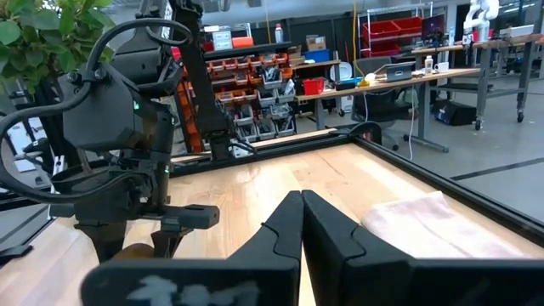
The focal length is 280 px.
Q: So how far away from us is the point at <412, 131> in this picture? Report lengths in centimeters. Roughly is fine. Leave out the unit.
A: 305
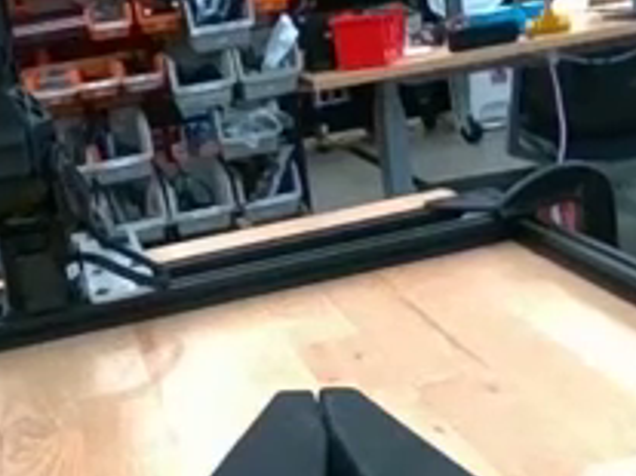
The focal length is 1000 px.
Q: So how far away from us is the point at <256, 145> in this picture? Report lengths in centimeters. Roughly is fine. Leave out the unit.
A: 223
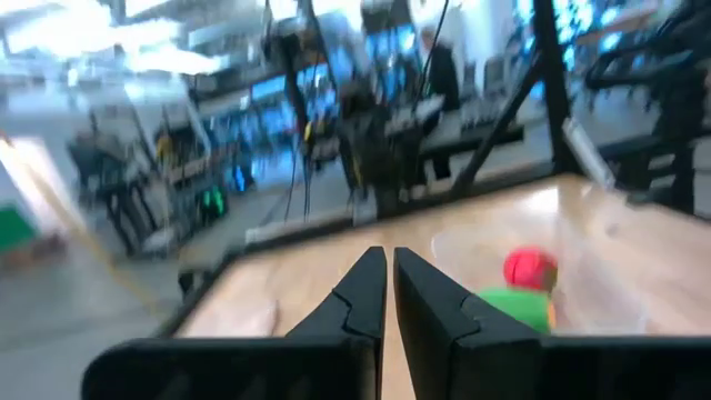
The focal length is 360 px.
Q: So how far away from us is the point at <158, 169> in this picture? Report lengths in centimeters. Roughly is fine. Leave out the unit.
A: 416
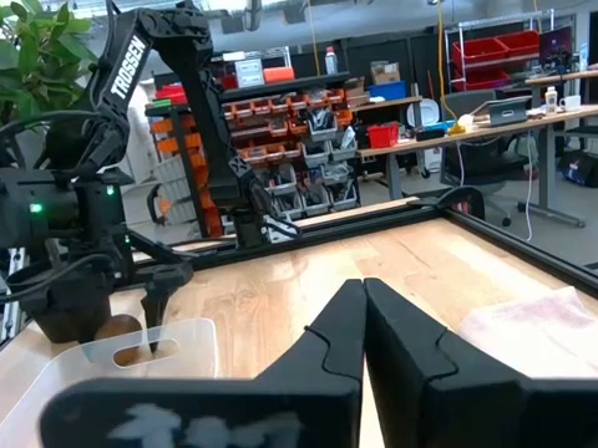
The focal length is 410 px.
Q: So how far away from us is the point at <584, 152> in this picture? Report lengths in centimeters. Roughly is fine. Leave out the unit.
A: 335
